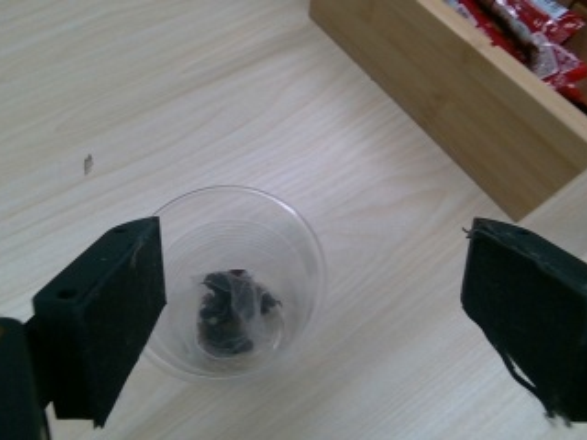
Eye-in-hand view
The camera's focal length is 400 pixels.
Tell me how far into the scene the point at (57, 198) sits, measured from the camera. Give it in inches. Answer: 9.9 in.
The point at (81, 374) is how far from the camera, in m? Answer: 0.065 m.
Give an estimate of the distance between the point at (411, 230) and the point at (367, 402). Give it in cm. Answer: 10.6 cm.
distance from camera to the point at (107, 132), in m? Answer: 0.275 m.
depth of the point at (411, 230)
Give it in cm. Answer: 25.2 cm.
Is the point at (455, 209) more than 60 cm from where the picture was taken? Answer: No.
